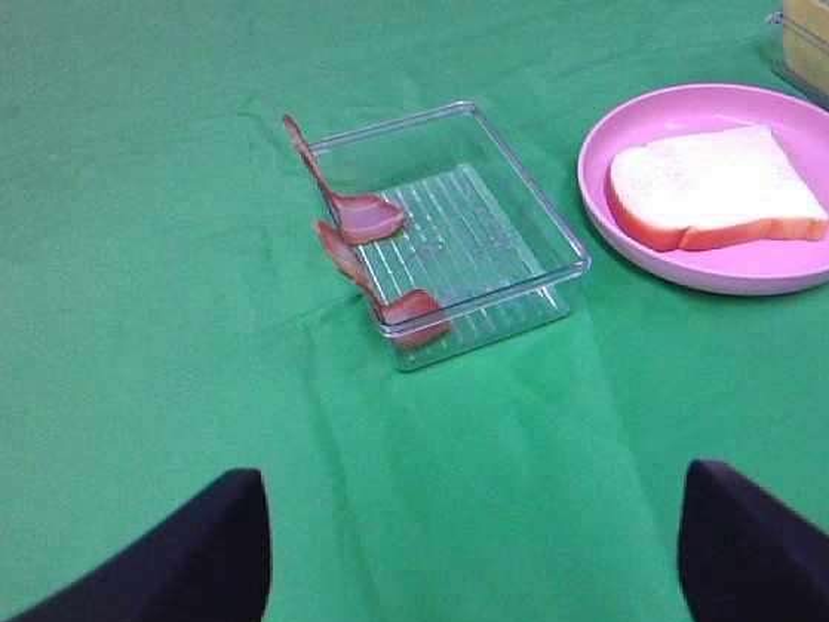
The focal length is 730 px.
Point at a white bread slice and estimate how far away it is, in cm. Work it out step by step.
Pixel: (714, 189)
Opposite edges: (607, 198), (802, 180)
Size in pixels = sqrt((802 - 607)**2 + (198 - 180)**2) = 196 px
True size ~ 13.2 cm
Distance = focal length * true size / size in pixels = 730 * 13.2 / 196 = 49.2 cm
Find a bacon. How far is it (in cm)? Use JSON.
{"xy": [367, 218], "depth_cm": 53.3}
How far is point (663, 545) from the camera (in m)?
0.368
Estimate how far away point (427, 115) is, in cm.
54.3
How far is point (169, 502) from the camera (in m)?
0.395
